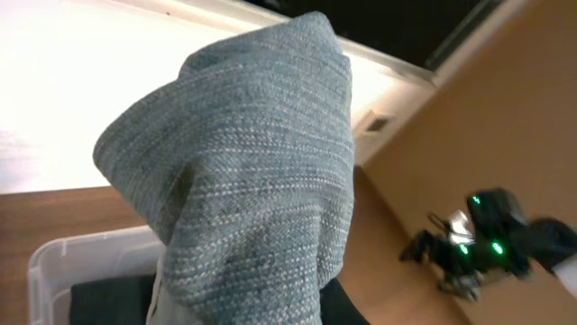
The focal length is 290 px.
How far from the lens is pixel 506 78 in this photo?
0.773m

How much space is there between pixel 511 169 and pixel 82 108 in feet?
3.146

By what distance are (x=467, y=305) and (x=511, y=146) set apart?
0.462m

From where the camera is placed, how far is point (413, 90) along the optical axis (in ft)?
2.602

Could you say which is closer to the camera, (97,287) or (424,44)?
(97,287)

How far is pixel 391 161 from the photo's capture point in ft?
3.309

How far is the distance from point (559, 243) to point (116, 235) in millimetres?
577

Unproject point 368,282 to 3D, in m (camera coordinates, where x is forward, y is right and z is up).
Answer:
(0.733, 0.197, -0.299)

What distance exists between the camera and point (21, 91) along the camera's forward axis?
0.355 metres

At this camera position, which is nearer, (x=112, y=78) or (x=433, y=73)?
(x=112, y=78)

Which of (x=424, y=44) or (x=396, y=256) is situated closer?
(x=424, y=44)

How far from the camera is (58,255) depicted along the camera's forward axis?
35.1 cm

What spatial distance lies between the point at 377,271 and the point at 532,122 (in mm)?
550

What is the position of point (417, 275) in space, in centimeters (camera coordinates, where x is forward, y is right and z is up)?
(84.9, 37.3, -32.9)

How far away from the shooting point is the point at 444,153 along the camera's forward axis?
892mm

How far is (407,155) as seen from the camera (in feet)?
3.187

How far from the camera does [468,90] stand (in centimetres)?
83.9

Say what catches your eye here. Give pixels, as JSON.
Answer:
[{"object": "jeans", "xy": [261, 181]}]
